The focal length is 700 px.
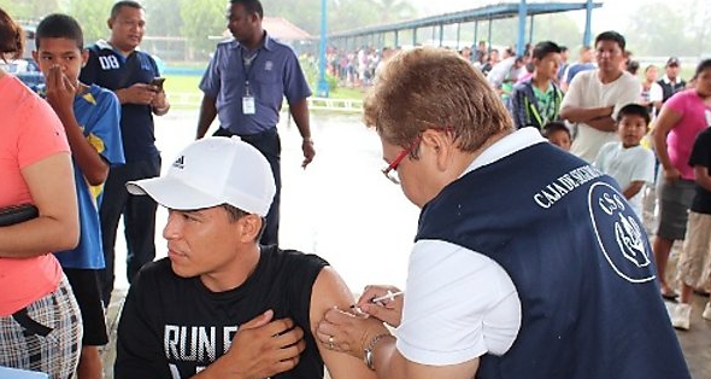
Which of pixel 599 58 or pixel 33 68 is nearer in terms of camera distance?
pixel 599 58

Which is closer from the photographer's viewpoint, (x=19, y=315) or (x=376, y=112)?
(x=376, y=112)

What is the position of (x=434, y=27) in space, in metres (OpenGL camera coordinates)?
(2.50, 5.15, -22.29)

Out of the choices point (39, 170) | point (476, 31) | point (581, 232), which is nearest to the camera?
point (581, 232)

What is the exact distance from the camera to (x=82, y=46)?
2.76 m

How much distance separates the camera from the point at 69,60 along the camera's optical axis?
2.64m

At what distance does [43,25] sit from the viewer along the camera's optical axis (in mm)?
2668

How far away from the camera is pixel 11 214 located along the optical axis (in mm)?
1610

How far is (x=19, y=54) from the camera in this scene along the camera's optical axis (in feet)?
6.56

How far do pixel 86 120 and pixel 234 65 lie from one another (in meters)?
2.03

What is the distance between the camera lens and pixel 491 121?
124 centimetres

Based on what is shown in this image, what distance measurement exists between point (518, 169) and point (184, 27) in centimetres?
3224

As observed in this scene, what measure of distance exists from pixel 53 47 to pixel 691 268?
11.6 ft

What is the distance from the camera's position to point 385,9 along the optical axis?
4917 centimetres

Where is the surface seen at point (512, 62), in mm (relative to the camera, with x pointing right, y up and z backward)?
(2270, 1837, -10159)

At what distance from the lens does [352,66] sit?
28.6 m

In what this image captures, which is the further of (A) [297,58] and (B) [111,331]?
(A) [297,58]

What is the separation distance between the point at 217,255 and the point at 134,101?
2.25 metres

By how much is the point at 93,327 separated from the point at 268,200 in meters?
1.18

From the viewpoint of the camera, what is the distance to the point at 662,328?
1.17 m

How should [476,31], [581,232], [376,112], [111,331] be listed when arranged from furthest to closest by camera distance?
[476,31] > [111,331] > [376,112] > [581,232]

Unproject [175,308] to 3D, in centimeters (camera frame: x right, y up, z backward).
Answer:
(-40, -26, -153)

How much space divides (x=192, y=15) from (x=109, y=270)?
28743 millimetres
